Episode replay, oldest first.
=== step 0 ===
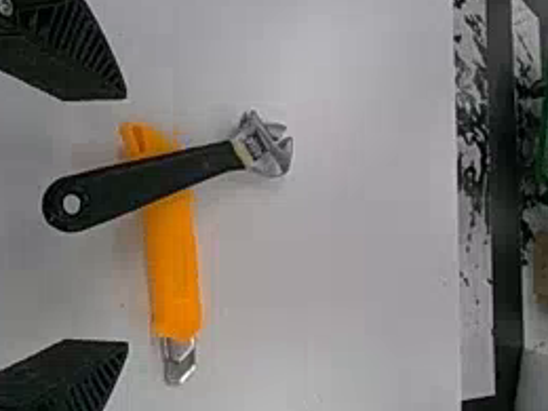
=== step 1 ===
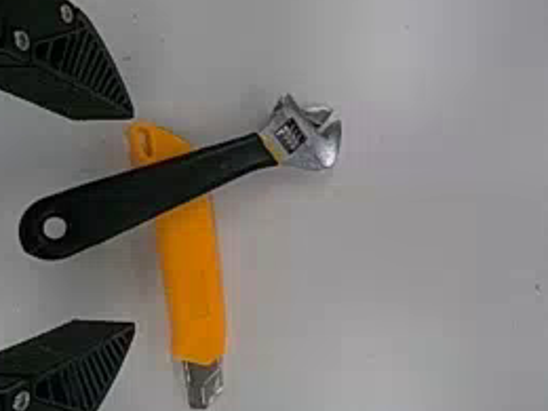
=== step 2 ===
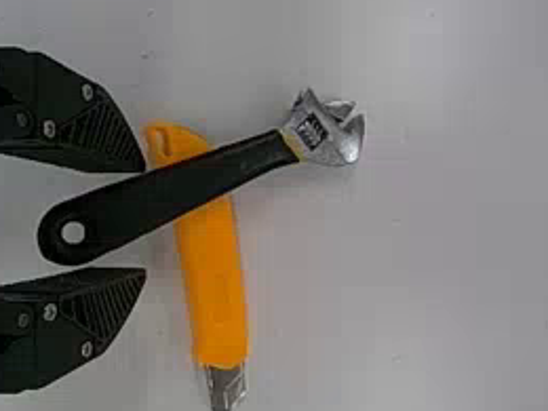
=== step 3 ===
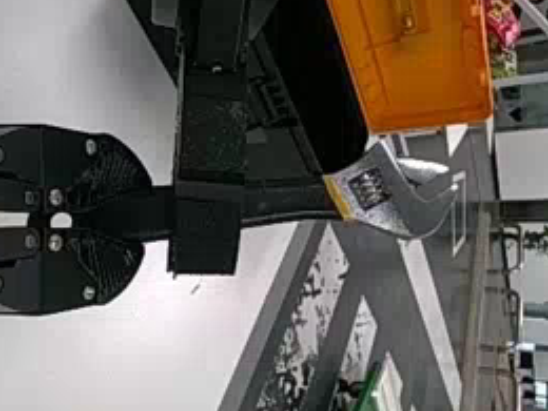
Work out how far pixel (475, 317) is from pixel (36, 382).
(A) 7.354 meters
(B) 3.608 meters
A

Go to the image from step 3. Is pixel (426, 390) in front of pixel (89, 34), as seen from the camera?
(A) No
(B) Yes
A

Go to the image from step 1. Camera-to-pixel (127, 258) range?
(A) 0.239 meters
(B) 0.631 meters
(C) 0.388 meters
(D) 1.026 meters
A

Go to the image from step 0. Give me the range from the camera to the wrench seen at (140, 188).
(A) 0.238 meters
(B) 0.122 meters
A

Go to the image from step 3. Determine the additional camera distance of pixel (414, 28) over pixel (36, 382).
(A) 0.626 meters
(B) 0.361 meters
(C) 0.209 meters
C

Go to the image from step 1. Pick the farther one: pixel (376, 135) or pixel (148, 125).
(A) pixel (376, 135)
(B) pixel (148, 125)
A

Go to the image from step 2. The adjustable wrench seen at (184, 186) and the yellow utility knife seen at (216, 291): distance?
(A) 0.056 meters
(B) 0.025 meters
A

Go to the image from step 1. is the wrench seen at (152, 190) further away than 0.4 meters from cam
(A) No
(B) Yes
A

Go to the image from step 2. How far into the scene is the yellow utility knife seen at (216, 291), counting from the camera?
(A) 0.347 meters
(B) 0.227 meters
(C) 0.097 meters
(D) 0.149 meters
B

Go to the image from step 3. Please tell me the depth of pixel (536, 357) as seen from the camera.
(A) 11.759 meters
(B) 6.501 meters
A

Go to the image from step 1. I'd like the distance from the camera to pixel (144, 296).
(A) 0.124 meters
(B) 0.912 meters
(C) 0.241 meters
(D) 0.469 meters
C

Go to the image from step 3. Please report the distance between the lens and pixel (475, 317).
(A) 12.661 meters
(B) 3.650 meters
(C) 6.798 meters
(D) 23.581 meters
C

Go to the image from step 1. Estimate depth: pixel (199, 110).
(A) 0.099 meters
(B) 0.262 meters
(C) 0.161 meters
B

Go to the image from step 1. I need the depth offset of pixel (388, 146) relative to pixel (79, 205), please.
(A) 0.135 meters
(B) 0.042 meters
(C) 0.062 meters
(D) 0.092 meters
A

